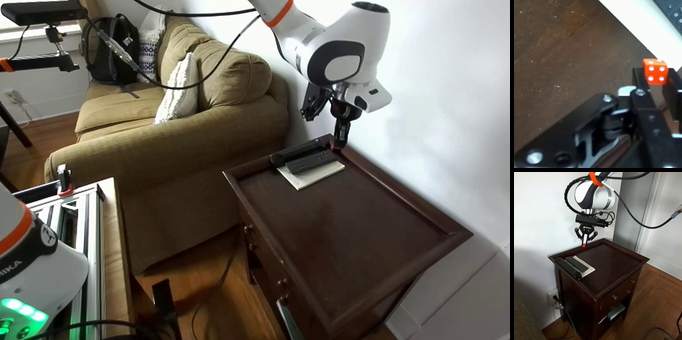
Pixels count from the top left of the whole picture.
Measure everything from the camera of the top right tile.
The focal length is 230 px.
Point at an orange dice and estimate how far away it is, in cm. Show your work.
Location: (656, 73)
Edge pixels: (655, 58), (655, 85)
Apparent span = 85 - 58 = 27 px
Actual span ≈ 1.9 cm
Depth = focal length · actual span / apparent span = 230 · 1.9 / 27 = 16.2 cm
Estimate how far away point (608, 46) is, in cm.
27.0
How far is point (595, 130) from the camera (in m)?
0.107
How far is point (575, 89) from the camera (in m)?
0.283
